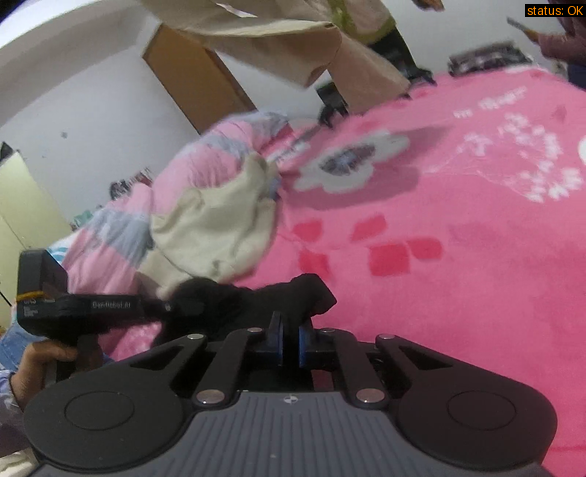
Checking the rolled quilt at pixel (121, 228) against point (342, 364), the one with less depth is point (342, 364).
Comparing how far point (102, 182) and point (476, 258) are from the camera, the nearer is point (476, 258).
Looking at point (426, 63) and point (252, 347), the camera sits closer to point (252, 347).
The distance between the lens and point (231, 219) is 46 centimeters.
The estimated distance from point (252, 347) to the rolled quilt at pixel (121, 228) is 60 centimeters.
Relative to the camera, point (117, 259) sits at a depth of 49 centimeters.
